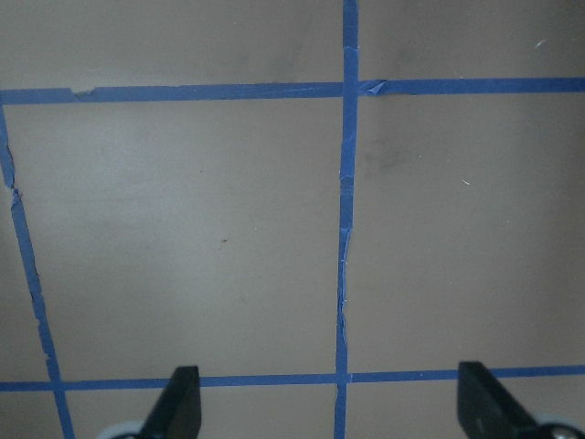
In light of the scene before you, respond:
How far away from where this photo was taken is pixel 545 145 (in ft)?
1.00

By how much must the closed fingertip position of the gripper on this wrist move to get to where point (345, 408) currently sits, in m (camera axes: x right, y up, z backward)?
(0.033, -0.109, -0.217)

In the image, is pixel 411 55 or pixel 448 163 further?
pixel 448 163

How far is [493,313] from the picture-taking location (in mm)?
349

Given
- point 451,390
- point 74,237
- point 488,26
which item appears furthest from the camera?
point 451,390

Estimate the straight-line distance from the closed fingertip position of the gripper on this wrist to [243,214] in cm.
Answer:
17.5

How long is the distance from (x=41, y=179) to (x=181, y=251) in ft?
0.36

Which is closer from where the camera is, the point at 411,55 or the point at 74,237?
the point at 411,55

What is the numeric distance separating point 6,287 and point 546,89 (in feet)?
1.40

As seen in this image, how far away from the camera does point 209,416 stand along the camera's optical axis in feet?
1.23

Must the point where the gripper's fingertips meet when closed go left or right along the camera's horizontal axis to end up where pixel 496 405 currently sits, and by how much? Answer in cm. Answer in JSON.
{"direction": "right", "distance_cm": 4.4}

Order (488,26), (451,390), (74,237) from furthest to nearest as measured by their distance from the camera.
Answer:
(451,390) > (74,237) > (488,26)

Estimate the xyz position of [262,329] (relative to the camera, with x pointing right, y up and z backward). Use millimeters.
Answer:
(-25, -89, -349)

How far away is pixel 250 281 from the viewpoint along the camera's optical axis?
0.34 metres

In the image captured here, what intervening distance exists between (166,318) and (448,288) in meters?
0.23

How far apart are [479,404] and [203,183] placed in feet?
0.77

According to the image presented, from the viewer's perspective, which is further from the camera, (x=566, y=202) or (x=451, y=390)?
(x=451, y=390)

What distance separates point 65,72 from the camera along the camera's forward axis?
282 mm

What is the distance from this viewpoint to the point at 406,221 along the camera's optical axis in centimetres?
32.2

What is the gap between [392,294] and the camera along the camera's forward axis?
342 mm

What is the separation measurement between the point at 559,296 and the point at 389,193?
0.17 m

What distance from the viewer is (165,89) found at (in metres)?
0.29

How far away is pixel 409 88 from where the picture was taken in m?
0.29

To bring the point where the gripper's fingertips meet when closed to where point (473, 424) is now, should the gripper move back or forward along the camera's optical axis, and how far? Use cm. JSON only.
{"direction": "back", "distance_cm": 3.1}

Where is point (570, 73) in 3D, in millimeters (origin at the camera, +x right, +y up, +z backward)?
(191, 101, -290)

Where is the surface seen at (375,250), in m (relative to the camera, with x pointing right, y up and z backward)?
(0.063, -0.023, -0.329)

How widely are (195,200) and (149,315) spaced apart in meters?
0.11
